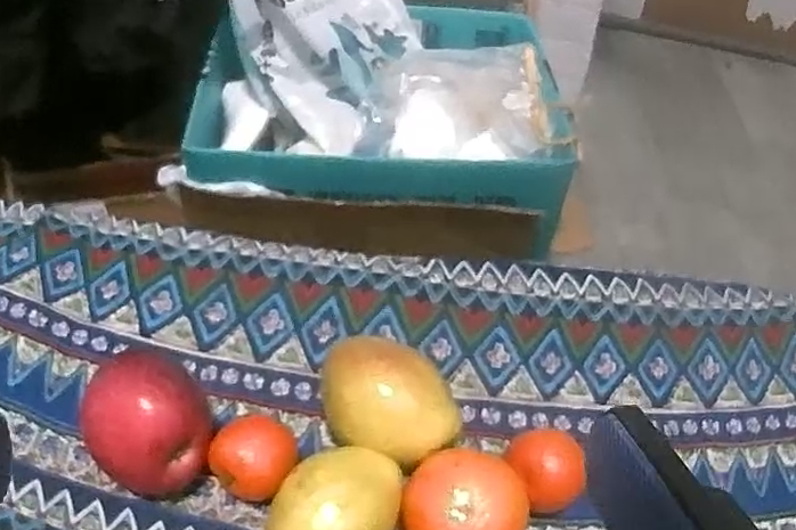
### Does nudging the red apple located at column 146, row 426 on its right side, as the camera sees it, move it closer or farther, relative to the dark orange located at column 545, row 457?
farther

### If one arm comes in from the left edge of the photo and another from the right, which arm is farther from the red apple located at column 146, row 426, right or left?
right

